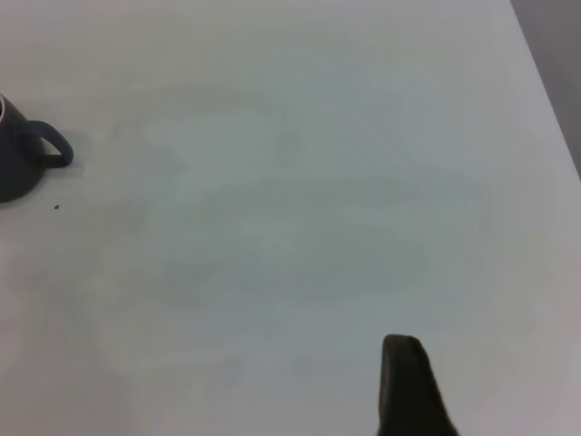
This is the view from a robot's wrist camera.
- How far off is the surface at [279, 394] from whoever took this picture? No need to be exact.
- 18 in
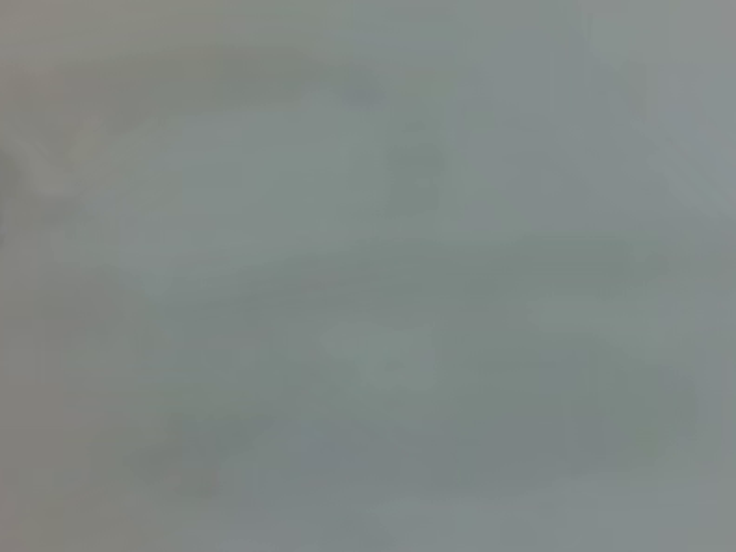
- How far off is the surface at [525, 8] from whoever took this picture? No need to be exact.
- 25 in
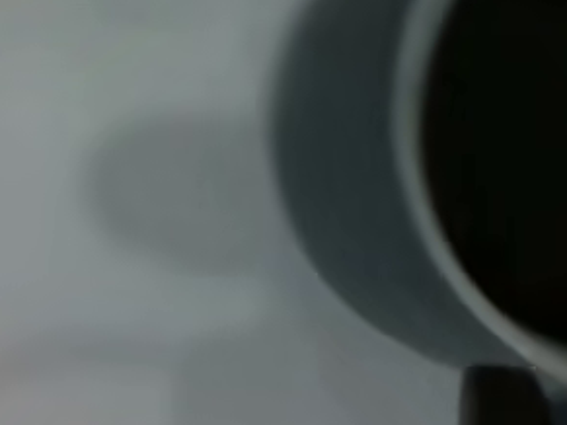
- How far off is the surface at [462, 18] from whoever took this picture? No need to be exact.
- 10 in
